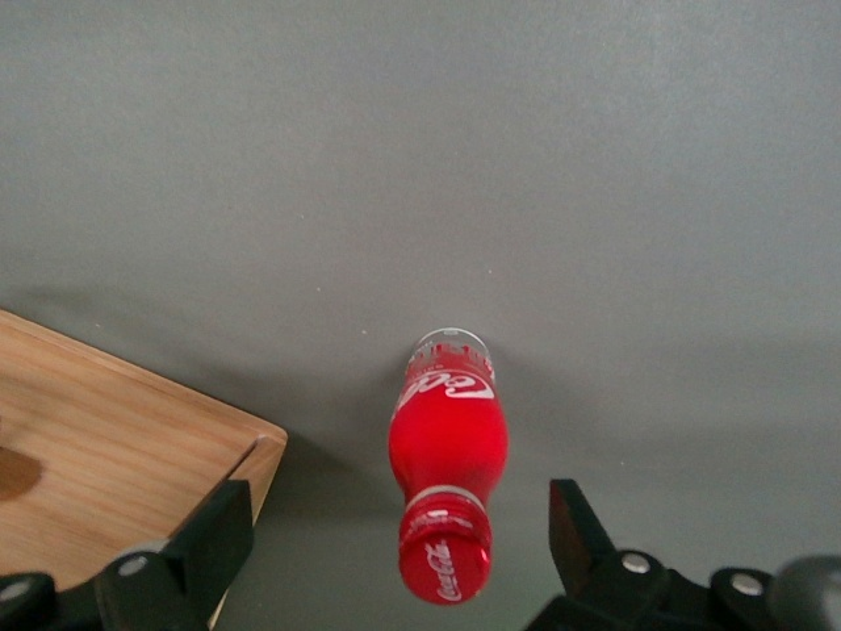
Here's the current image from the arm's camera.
> In gripper-forward terms, how far away is the bottle from the tips? Reply in plain English.
That'd be 31mm.
> Right or left: which way to slide the gripper toward the bottle? Reply in plain English.
Right, no doubt.
